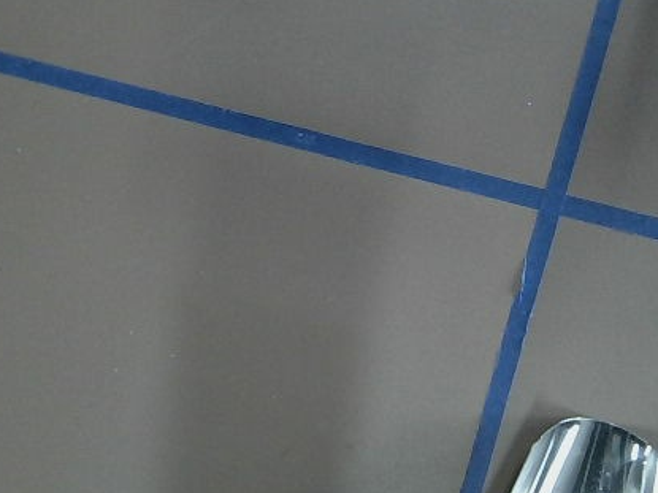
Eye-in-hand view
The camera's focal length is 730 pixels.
Point (554, 268) — depth? Roughly is fine.
=> 34 cm
In this picture, how far from the camera is point (400, 463)? Roughly is fine.
=> 35 cm
Checking: how far is point (485, 294) from my camera right now? Roughly is fine.
=> 34 cm
Let me know the depth of point (42, 289). Roughly is fine.
=> 38 cm
How far does the camera sit from point (206, 0)? Roughly is fine.
=> 36 cm
Any idea how far point (554, 268) is from point (42, 289)? Roughly is fine.
=> 25 cm
